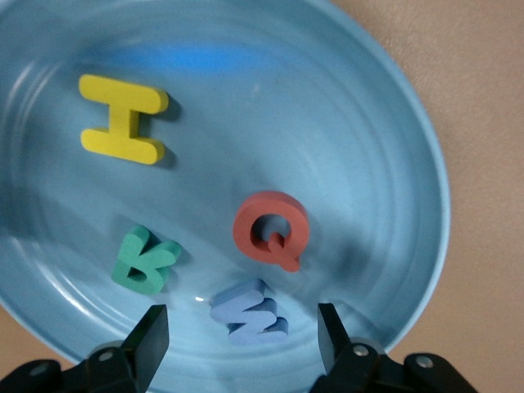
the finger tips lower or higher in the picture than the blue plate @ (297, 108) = lower
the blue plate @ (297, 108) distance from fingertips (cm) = 10.6
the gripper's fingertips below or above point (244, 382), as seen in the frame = above
